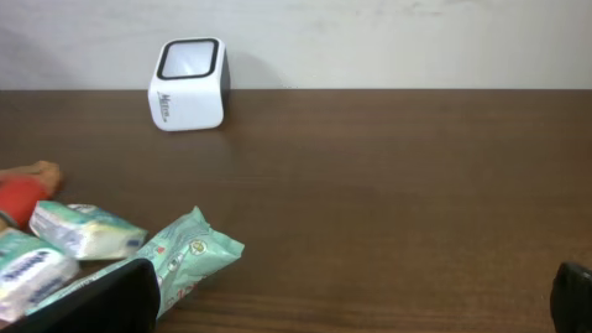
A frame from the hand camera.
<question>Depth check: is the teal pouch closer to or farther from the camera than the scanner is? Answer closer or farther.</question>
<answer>closer</answer>
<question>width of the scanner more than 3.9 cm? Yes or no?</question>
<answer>yes</answer>
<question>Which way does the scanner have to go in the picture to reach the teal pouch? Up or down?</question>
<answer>down</answer>
